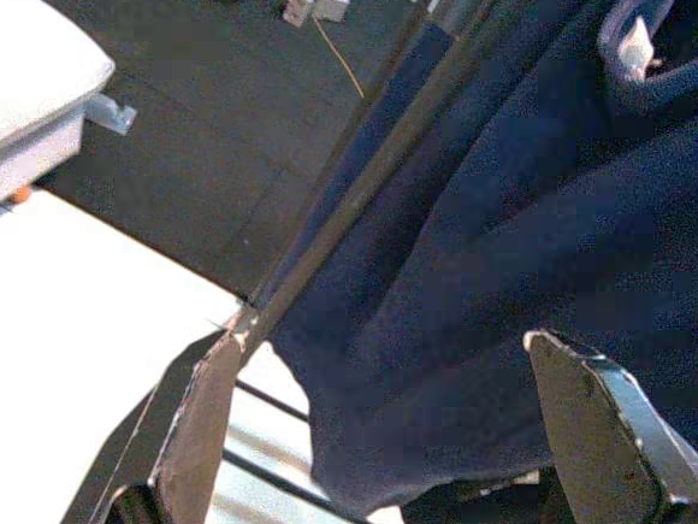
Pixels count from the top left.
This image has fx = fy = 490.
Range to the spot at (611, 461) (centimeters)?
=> Approximately 7.8 centimeters.
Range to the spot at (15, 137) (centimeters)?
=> About 64.1 centimeters.
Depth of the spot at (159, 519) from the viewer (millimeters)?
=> I'd say 69 millimeters.
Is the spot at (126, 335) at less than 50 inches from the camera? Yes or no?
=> yes
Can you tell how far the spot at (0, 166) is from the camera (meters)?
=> 0.684 meters or so.
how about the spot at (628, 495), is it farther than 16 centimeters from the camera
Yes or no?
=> no
